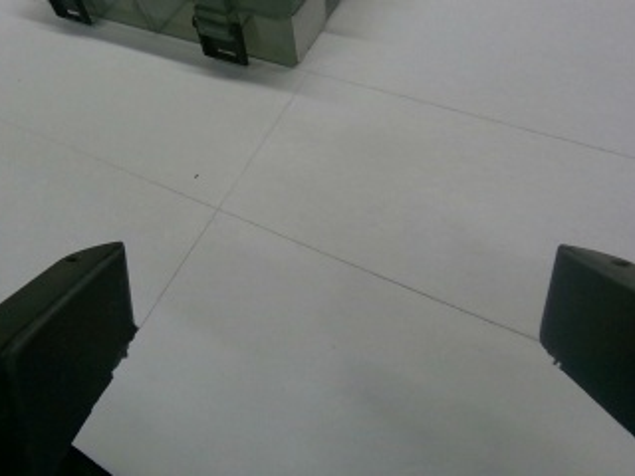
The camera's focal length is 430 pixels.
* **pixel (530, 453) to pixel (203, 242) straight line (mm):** 148
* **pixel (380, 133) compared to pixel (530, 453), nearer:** pixel (530, 453)
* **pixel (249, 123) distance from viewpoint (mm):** 222
